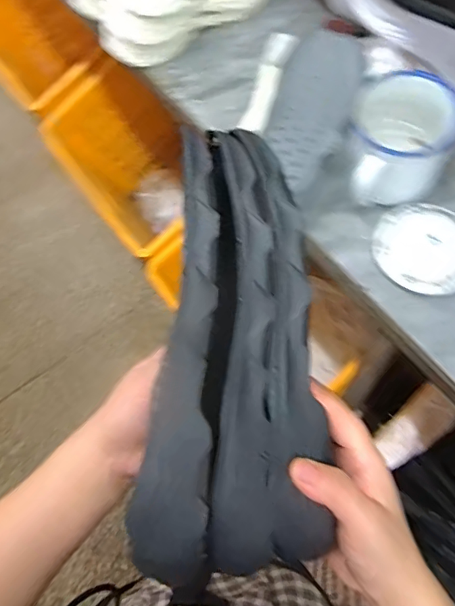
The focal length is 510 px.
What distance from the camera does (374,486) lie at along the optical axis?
30.2cm

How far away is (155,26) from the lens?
2.086 feet

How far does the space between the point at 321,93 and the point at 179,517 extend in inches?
19.96

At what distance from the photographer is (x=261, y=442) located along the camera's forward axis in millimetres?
296

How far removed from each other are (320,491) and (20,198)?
1764 mm

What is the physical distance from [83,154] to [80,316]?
1.580 feet

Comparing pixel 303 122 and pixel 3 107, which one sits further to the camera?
pixel 3 107

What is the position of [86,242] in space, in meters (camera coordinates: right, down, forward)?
(-0.454, -0.195, 1.703)

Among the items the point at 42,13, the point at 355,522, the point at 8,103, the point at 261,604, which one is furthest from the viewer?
the point at 8,103

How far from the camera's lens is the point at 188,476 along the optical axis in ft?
0.926

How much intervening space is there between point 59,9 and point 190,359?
171.8cm

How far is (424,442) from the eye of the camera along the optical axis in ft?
3.023

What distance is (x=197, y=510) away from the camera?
11.10 inches

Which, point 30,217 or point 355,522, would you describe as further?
point 30,217

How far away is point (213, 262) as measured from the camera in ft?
0.959

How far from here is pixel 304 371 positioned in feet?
0.993

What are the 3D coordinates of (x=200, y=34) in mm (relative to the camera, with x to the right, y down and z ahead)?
(-34, -355, 683)

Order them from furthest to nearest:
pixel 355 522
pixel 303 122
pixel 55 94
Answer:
pixel 55 94 > pixel 303 122 > pixel 355 522

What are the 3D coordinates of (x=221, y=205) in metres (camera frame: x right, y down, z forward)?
(-0.003, -0.057, 0.298)

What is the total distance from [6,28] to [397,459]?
1.658 metres

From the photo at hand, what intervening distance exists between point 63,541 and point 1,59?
5.721 ft

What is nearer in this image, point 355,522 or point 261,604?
point 355,522

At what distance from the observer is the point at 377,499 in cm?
29.8
